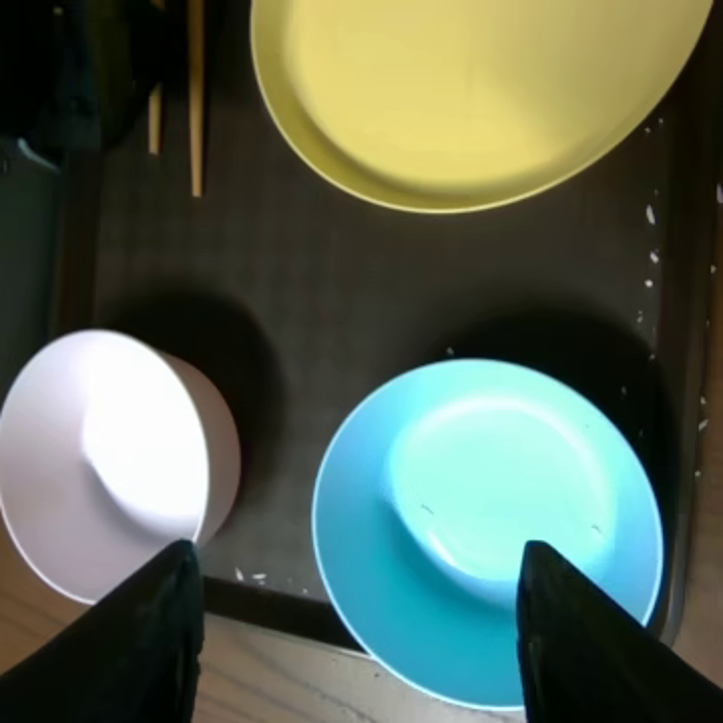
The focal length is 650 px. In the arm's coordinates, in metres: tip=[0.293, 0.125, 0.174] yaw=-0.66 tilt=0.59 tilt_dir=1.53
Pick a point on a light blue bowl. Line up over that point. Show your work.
Light blue bowl: at (480, 462)
Spot straight below the gripper: (514, 465)
Offset right in the image ~ -0.014 m
Offset up in the image ~ 0.000 m
Image right, in the arm's axes = (cos(yaw), sin(yaw)) = (cos(-0.66), sin(-0.66)) = (0.790, -0.613)
Image up, in the arm's axes = (-sin(yaw), cos(yaw)) = (0.613, 0.790)
Move = offset right * image right + offset up * image up = -0.014 * (0.790, -0.613) + 0.000 * (0.613, 0.790) = (-0.011, 0.009) m
Target = tip + move = (0.293, 0.125) + (-0.011, 0.009) = (0.282, 0.134) m
Length of the move = sqrt((-0.011)**2 + 0.009**2) = 0.014 m
Already lined up (within 0.02 m)? 0.014 < 0.02, so yes
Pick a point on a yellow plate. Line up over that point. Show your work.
Yellow plate: at (448, 101)
Spot straight below the gripper: (514, 465)
Offset right in the image ~ -0.027 m
Offset up in the image ~ 0.152 m
Image right, in the arm's axes = (cos(yaw), sin(yaw)) = (cos(-0.66), sin(-0.66)) = (0.790, -0.613)
Image up, in the arm's axes = (-sin(yaw), cos(yaw)) = (0.613, 0.790)
Move = offset right * image right + offset up * image up = -0.027 * (0.790, -0.613) + 0.152 * (0.613, 0.790) = (0.072, 0.137) m
Target = tip + move = (0.293, 0.125) + (0.072, 0.137) = (0.365, 0.262) m
Length of the move = sqrt(0.072**2 + 0.137**2) = 0.155 m
Already lined up (within 0.02 m)? 0.155 >= 0.02, so no
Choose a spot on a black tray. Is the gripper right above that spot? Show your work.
Black tray: at (306, 290)
Spot straight below the gripper: (514, 465)
Offset right in the image ~ -0.094 m
Offset up in the image ~ 0.075 m
Image right, in the arm's axes = (cos(yaw), sin(yaw)) = (cos(-0.66), sin(-0.66)) = (0.790, -0.613)
Image up, in the arm's axes = (-sin(yaw), cos(yaw)) = (0.613, 0.790)
Move = offset right * image right + offset up * image up = -0.094 * (0.790, -0.613) + 0.075 * (0.613, 0.790) = (-0.028, 0.117) m
Target = tip + move = (0.293, 0.125) + (-0.028, 0.117) = (0.265, 0.242) m
Length of the move = sqrt((-0.028)**2 + 0.117**2) = 0.120 m
Lined up (within 0.02 m)? 0.120 >= 0.02, so no
